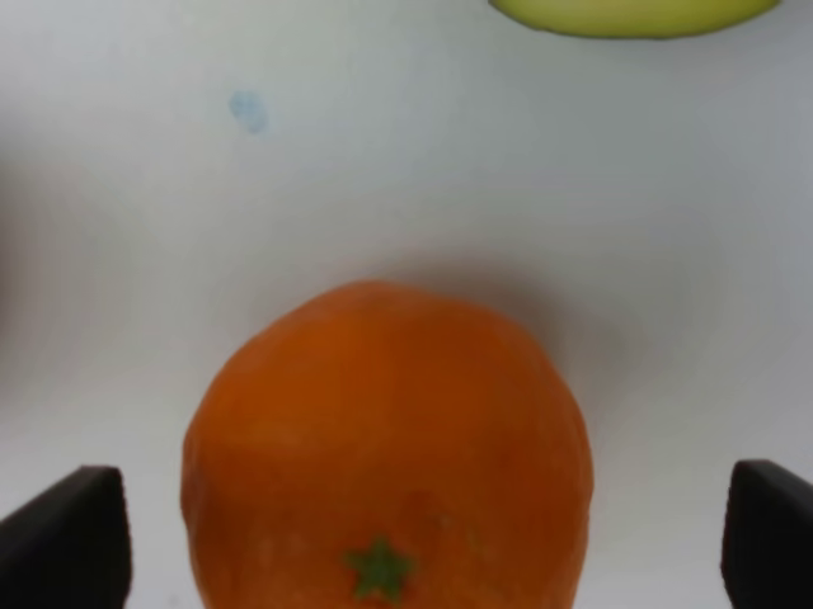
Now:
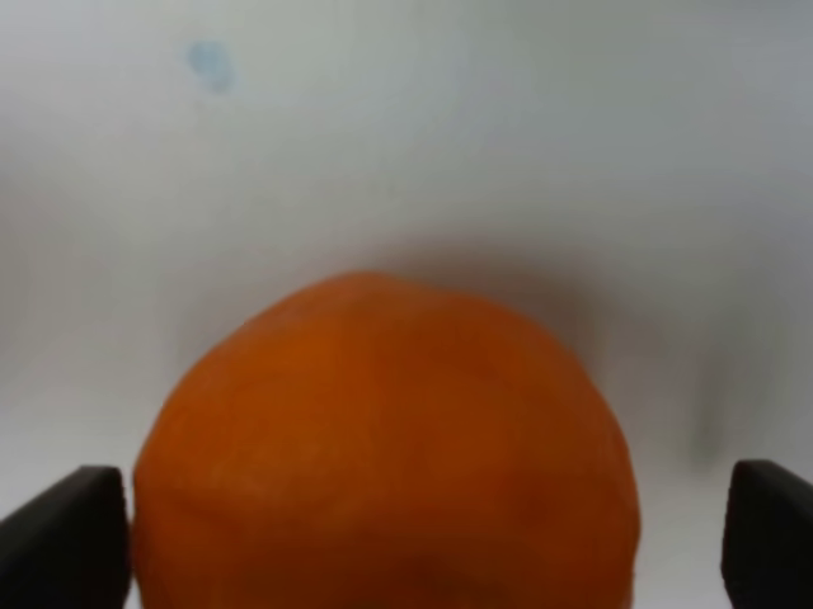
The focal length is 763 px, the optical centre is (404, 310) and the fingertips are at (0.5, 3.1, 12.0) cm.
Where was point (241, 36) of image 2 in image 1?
[273, 87]
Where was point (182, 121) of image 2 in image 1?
[222, 156]
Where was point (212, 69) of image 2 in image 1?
[250, 114]
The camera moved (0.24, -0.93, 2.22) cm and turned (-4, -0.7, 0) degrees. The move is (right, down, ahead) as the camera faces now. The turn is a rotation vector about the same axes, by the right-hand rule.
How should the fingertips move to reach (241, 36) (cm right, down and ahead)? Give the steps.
In image 1: (273, 87)
Lens distortion: small
With the camera's turn undone = (273, 87) rotated by (4, 0.7, 0) degrees = (280, 28)
Disparity in x = 280 - 241 = 39 px
Pixels from centre = 280 - 404 = -124 px
Depth = (focal length · move right - pixels from centre · move ahead) / disparity = (763 · 0.24 - (-124) · 2.22) / 39 = (183.12 - (-275.28)) / 39 = 458.4 / 39 = 11.8 cm
Right of the camera = (x - centre x) · depth / focal length = (241 - 404) · 11.8 / 763 = -2.5 cm
Down from the camera = (y - centre y) · depth / focal length = (36 - 310) · 11.8 / 763 = -4.2 cm
From the fingertips = (right, down, depth) - fingertips = (-2.5, -4.2, 11.8) - (0.5, 3.1, 12.0) = (-3.0, -7.3, -0.2) cm
Would the fingertips close on that exact spot? no
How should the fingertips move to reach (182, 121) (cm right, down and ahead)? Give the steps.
In image 1: (222, 156)
Lens distortion: small
With the camera's turn undone = (222, 156) rotated by (4, 0.7, 0) degrees = (229, 100)
Disparity in x = 229 - 182 = 47 px
Pixels from centre = 229 - 404 = -175 px
Depth = (focal length · move right - pixels from centre · move ahead) / disparity = (763 · 0.24 - (-175) · 2.22) / 47 = (183.12 - (-388.5)) / 47 = 571.62 / 47 = 12.2 cm
Right of the camera = (x - centre x) · depth / focal length = (182 - 404) · 12.2 / 763 = -3.5 cm
Down from the camera = (y - centre y) · depth / focal length = (121 - 310) · 12.2 / 763 = -3.0 cm
From the fingertips = (right, down, depth) - fingertips = (-3.5, -3.0, 12.2) - (0.5, 3.1, 12.0) = (-4.0, -6.1, 0.2) cm
Would the fingertips close on that exact spot? no
